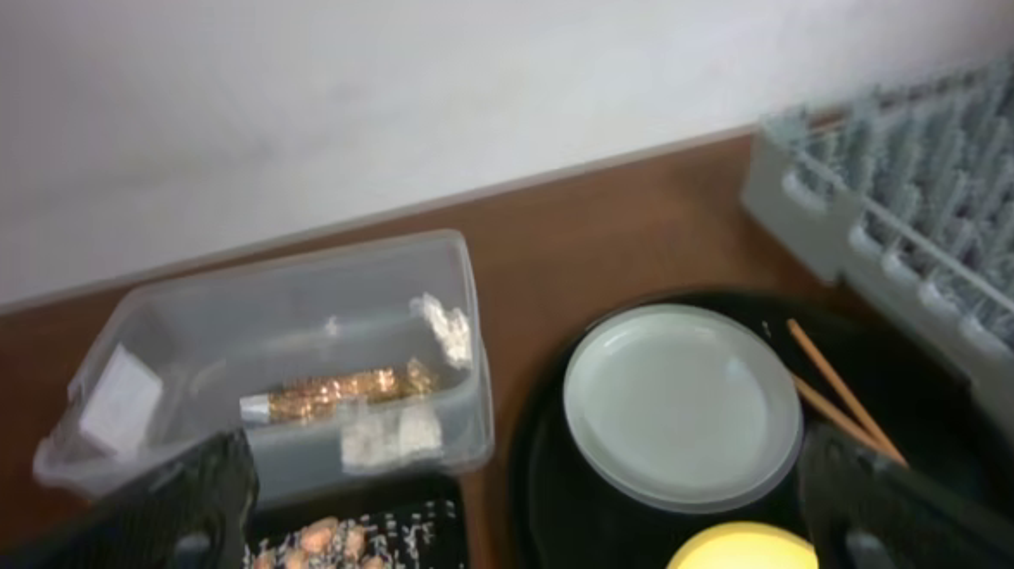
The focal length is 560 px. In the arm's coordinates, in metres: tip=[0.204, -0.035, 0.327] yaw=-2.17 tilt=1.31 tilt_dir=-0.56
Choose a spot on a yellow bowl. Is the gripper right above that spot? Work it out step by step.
Yellow bowl: pixel (738, 543)
Spot straight below the gripper: below the image
Gap right in the image ≈ 0.101 m
Gap up in the image ≈ 0.099 m
Image right, in the arm's axes = (cos(yaw), sin(yaw)) = (cos(-2.17), sin(-2.17)) = (-0.564, -0.826)
Image up, in the arm's axes = (-sin(yaw), cos(yaw)) = (0.826, -0.564)
Move = gap right · image right + gap up · image up = 0.101 · (-0.564, -0.826) + 0.099 · (0.826, -0.564) = (0.025, -0.139) m
Goal = tip + move = (0.204, -0.035) + (0.025, -0.139) = (0.229, -0.174) m
Length of the move = √(0.025² + (-0.139)²) = 0.141 m
Lined up (within 0.02 m)? 0.141 ≥ 0.02, so no
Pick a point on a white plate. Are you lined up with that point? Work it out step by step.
White plate: pixel (680, 397)
Spot straight below the gripper: below the image
Gap right in the image ≈ 0.091 m
Gap up in the image ≈ 0.237 m
Image right, in the arm's axes = (cos(yaw), sin(yaw)) = (cos(-2.17), sin(-2.17)) = (-0.564, -0.826)
Image up, in the arm's axes = (-sin(yaw), cos(yaw)) = (0.826, -0.564)
Move = gap right · image right + gap up · image up = 0.091 · (-0.564, -0.826) + 0.237 · (0.826, -0.564) = (0.144, -0.209) m
Goal = tip + move = (0.204, -0.035) + (0.144, -0.209) = (0.348, -0.244) m
Length of the move = √(0.144² + (-0.209)²) = 0.254 m
Lined up (within 0.02 m)? 0.254 ≥ 0.02, so no
